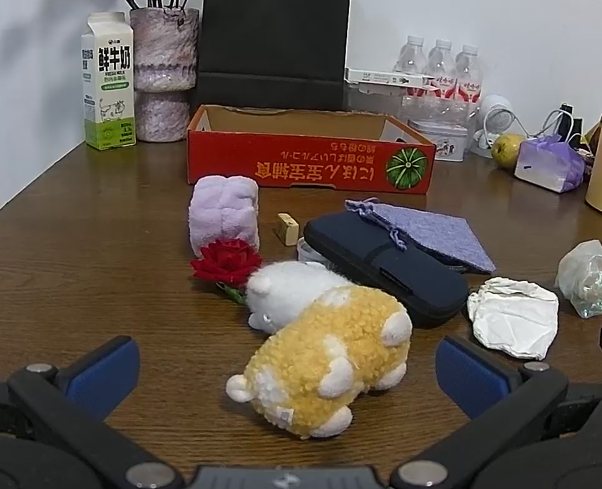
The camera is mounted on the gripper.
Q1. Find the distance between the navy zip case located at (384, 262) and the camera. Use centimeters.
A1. 35.0 centimeters

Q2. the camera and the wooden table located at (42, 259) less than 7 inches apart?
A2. No

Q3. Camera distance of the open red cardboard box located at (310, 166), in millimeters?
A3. 591 millimeters

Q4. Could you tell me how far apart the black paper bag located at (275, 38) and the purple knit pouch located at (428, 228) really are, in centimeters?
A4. 47.0 centimeters

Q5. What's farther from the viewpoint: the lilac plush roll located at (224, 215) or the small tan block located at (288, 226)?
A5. The small tan block

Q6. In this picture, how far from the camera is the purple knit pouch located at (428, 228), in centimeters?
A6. 45.5 centimeters

